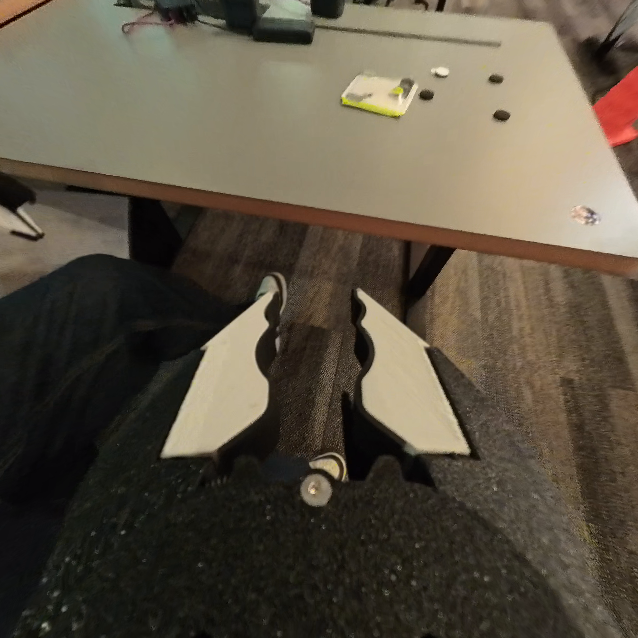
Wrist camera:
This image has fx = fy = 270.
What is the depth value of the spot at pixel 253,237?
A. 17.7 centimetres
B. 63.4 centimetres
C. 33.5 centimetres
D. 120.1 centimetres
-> D.
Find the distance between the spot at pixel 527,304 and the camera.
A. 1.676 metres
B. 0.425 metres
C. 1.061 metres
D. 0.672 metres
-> C.
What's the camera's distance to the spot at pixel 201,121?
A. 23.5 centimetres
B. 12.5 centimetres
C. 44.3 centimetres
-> C.
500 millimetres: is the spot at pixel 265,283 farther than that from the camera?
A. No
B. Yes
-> B.
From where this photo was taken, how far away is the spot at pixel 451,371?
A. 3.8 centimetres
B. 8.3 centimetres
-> B.
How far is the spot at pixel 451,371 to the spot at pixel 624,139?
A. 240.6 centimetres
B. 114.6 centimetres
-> A.
